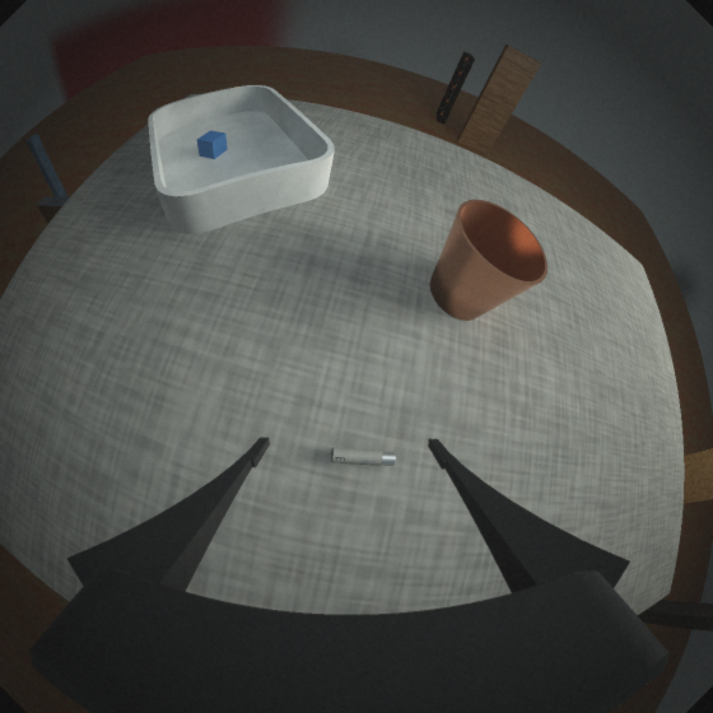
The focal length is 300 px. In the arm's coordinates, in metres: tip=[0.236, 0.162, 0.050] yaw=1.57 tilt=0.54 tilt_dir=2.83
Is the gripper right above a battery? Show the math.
Battery: pixel (363, 456)
Spot straight below the gripper: (337, 448)
Gap right in the picture: about 0.017 m
Gap up in the picture: about -0.005 m
Picture right, in the arm's axes = (cos(yaw), sin(yaw)) = (cos(1.57), sin(1.57)) = (0.001, 1.000)
Picture up, in the arm's axes = (-sin(yaw), cos(yaw)) = (-1.000, 0.001)
Move = gap right * picture right + gap up * picture up = 0.017 * (0.001, 1.000) + (-0.005) * (-1.000, 0.001) = (0.005, 0.017) m
New position = tip + move = (0.236, 0.162) + (0.005, 0.017) = (0.241, 0.179) m
Distance to move = sqrt(0.005^2 + 0.017^2) = 0.018 m
Lined up (within 0.02 m)? 0.018 < 0.02, so yes
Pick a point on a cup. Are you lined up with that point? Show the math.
Cup: pixel (472, 275)
Spot straight below the gripper: (337, 448)
Gap right in the picture: about 0.088 m
Gap up in the picture: about 0.116 m
Picture right, in the arm's axes = (cos(yaw), sin(yaw)) = (cos(1.57), sin(1.57)) = (0.001, 1.000)
Picture up, in the arm's axes = (-sin(yaw), cos(yaw)) = (-1.000, 0.001)
Move = gap right * picture right + gap up * picture up = 0.088 * (0.001, 1.000) + 0.116 * (-1.000, 0.001) = (-0.116, 0.088) m
New position = tip + move = (0.236, 0.162) + (-0.116, 0.088) = (0.120, 0.250) m
Distance to move = sqrt((-0.116)^2 + 0.088^2) = 0.146 m
Lined up (within 0.02 m)? 0.146 >= 0.02, so no
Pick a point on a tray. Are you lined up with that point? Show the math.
Tray: pixel (250, 149)
Spot straight below the gripper: (337, 448)
Gap right in the picture: about -0.123 m
Gap up in the picture: about 0.338 m
Picture right, in the arm's axes = (cos(yaw), sin(yaw)) = (cos(1.57), sin(1.57)) = (0.001, 1.000)
Picture up, in the arm's axes = (-sin(yaw), cos(yaw)) = (-1.000, 0.001)
Move = gap right * picture right + gap up * picture up = -0.123 * (0.001, 1.000) + 0.338 * (-1.000, 0.001) = (-0.338, -0.123) m
New position = tip + move = (0.236, 0.162) + (-0.338, -0.123) = (-0.102, 0.039) m
Distance to move = sqrt((-0.338)^2 + (-0.123)^2) = 0.360 m
Lined up (within 0.02 m)? 0.360 >= 0.02, so no
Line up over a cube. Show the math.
Cube: pixel (211, 144)
Spot straight below the gripper: (337, 448)
Gap right in the picture: about -0.164 m
Gap up in the picture: about 0.313 m
Picture right, in the arm's axes = (cos(yaw), sin(yaw)) = (cos(1.57), sin(1.57)) = (0.001, 1.000)
Picture up, in the arm's axes = (-sin(yaw), cos(yaw)) = (-1.000, 0.001)
Move = gap right * picture right + gap up * picture up = -0.164 * (0.001, 1.000) + 0.313 * (-1.000, 0.001) = (-0.313, -0.164) m
New position = tip + move = (0.236, 0.162) + (-0.313, -0.164) = (-0.077, -0.002) m
Distance to move = sqrt((-0.313)^2 + (-0.164)^2) = 0.353 m
Lined up already (within 0.02 m)? 0.353 >= 0.02, so no
